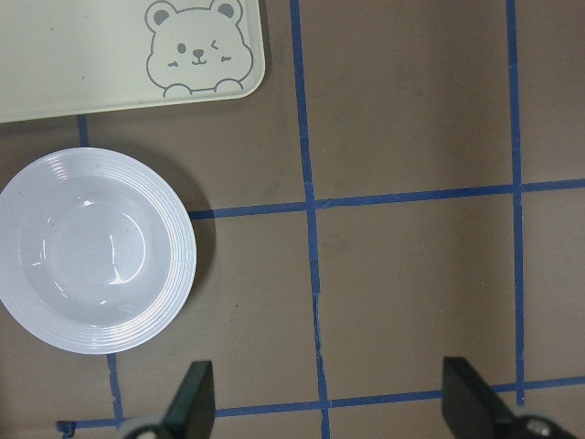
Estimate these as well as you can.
distance left right from fingers to the plate at pixel (98, 253)?
A) left 0.24 m B) right 0.24 m
-> A) left 0.24 m
Guess how far the plate at pixel (98, 253) is from the lens.
A) 0.30 m B) 1.23 m C) 0.48 m D) 0.77 m
-> C) 0.48 m
